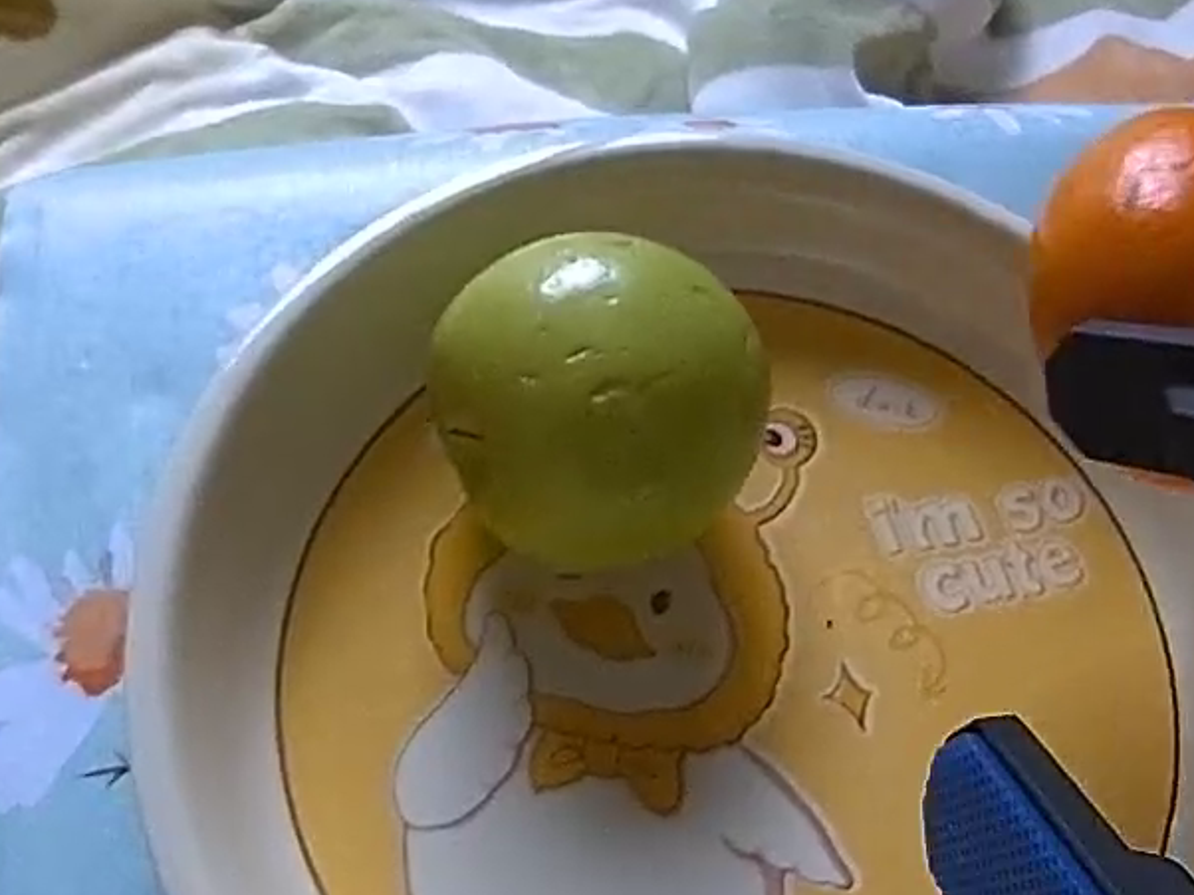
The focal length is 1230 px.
Query: I'd like to know the width of the green apple.
Result: ~2.0 inches
Query: Say the depth of the green apple.
Result: ~6.9 inches
Query: depth of the cream plate
Result: ~7.0 inches
